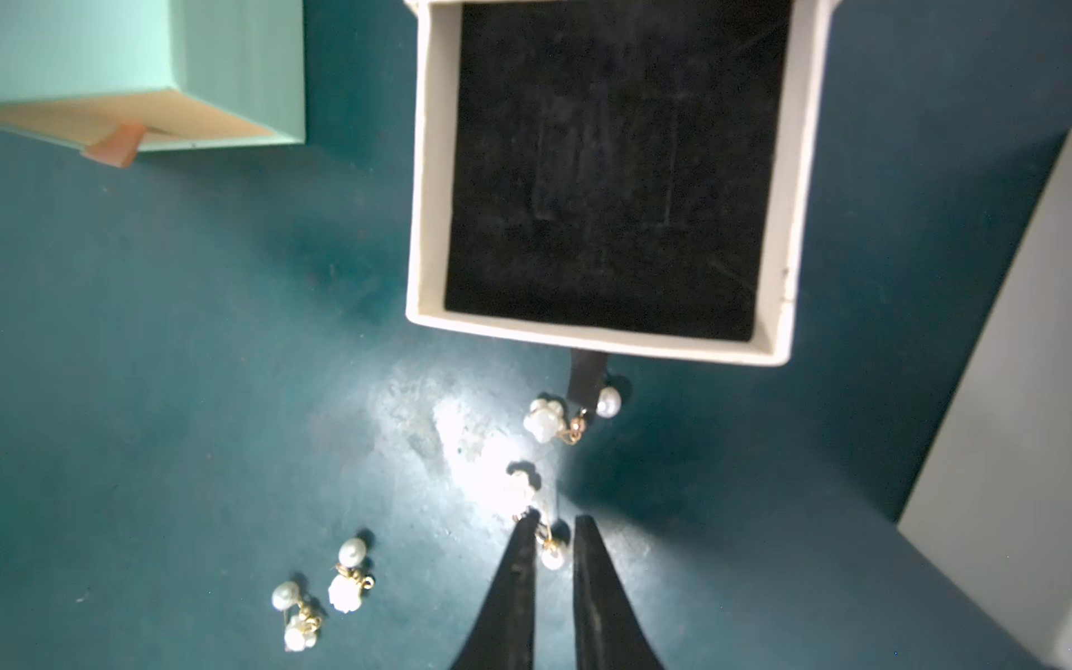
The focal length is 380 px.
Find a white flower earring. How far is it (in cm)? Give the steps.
Location: (352, 582)
Opposite edges: (344, 613), (364, 541)
Size in pixels = √((364 − 344)² + (613 − 541)²) = 75 px
True size ≈ 2.6 cm
Depth = focal length × true size / size in pixels = 380 × 2.6 / 75 = 13.2 cm
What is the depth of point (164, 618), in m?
0.157
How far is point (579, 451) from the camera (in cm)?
11.3
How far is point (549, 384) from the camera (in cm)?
11.4
